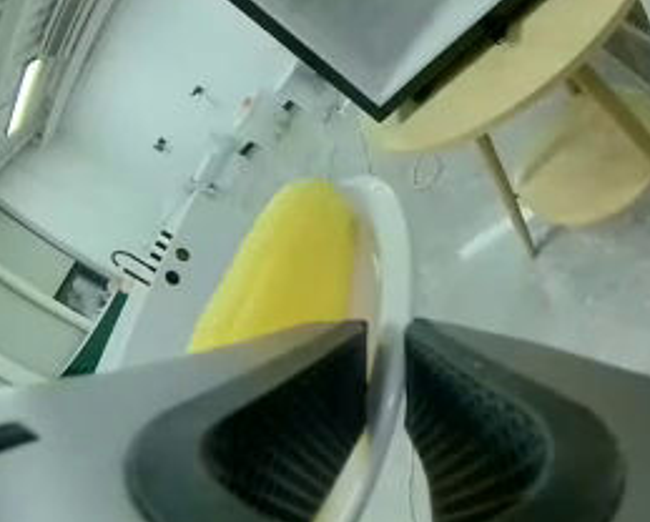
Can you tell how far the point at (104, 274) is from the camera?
555 centimetres.
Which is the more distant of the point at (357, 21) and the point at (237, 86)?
The point at (237, 86).
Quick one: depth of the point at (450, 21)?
43 centimetres.
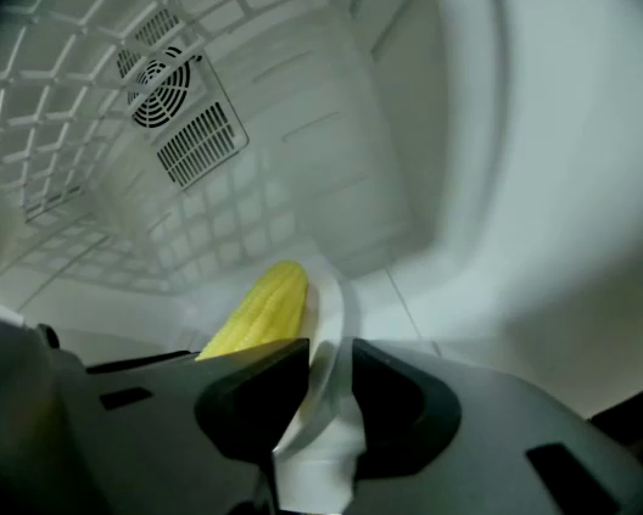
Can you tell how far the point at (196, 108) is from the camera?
12 centimetres.
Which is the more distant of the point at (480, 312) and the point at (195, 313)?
The point at (195, 313).
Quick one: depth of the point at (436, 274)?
13 centimetres.
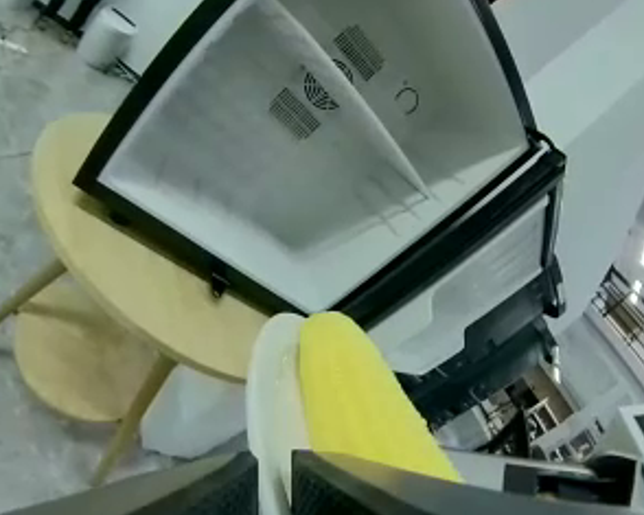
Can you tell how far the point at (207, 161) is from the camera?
54 centimetres.
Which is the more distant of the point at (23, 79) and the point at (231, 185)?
The point at (23, 79).
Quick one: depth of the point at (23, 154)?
113 centimetres.
